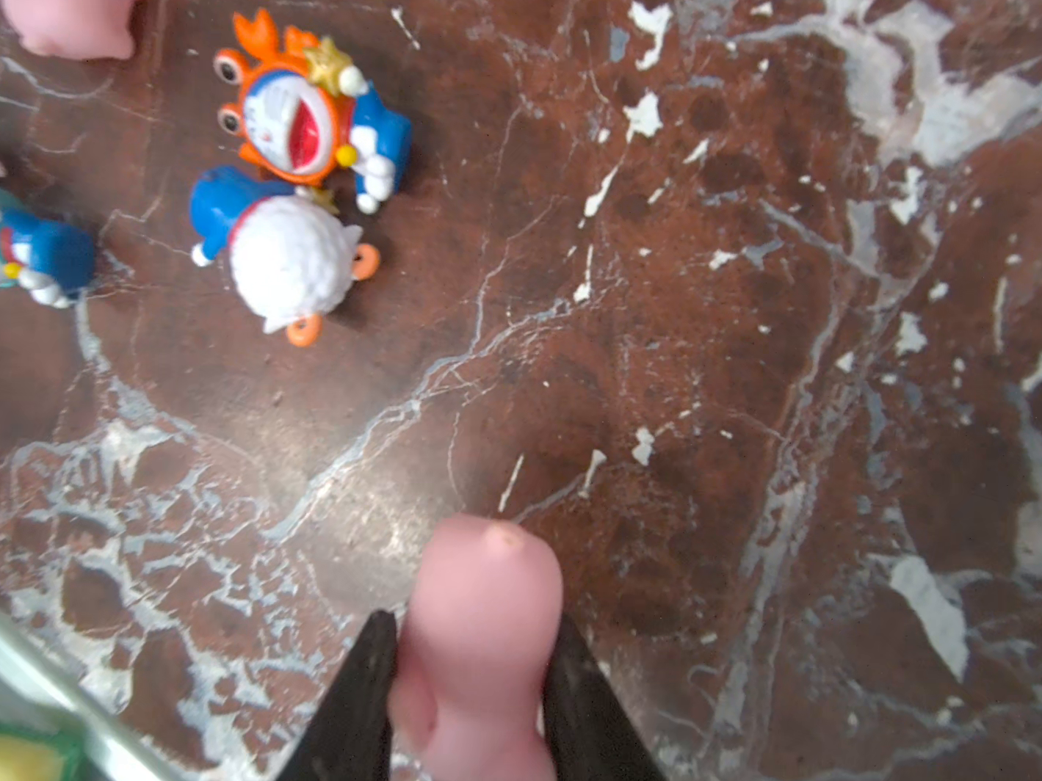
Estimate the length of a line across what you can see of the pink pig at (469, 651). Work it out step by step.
True size ≈ 2.5 cm
Edge pixels: (398, 649), (551, 655)
Size in the image = √((551 - 398)² + (655 - 649)²) = 153 px
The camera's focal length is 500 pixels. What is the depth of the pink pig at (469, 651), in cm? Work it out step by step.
Depth = focal length × true size / size in the image = 500 × 2.5 / 153 = 8.2 cm
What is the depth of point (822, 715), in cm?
12.0
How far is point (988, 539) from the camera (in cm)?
11.6
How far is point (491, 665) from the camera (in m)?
0.078
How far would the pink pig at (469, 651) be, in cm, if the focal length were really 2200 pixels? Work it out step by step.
Depth = focal length × true size / size in the image = 2200 × 2.5 / 153 = 35.9 cm
